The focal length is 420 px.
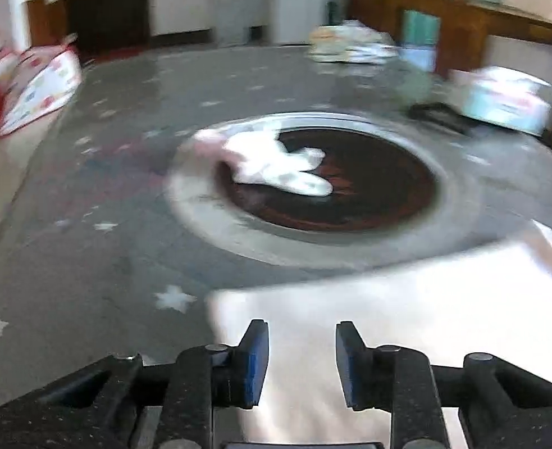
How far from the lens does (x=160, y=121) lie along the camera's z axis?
0.533 metres

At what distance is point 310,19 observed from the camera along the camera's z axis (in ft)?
11.997

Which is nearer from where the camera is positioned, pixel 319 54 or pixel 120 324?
pixel 120 324

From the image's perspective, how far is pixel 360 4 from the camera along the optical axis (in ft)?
12.303

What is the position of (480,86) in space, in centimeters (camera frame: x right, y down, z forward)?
(27.3, -18.8, 49.2)

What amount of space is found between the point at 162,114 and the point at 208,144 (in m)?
0.188

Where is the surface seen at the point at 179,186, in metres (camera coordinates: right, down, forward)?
(-0.093, -0.037, 0.395)

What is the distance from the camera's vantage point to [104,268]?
0.979 ft

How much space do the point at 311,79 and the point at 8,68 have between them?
2802mm

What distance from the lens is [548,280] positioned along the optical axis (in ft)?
0.896

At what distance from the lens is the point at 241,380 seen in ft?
0.326

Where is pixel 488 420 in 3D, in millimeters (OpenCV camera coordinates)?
(41, 39, 68)

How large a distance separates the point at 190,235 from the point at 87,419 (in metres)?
0.271

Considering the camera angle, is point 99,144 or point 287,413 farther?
point 99,144

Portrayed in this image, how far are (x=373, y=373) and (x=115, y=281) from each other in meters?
0.234

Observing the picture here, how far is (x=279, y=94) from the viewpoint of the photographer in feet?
2.025

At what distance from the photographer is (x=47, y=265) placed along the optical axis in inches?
11.76

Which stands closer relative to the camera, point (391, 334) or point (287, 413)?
point (287, 413)

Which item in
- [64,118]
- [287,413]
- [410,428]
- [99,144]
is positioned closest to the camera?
[410,428]

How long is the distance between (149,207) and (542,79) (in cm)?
234.9

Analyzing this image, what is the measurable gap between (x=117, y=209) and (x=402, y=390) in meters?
0.336

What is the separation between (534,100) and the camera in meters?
0.496

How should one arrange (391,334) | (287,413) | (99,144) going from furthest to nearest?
1. (99,144)
2. (391,334)
3. (287,413)
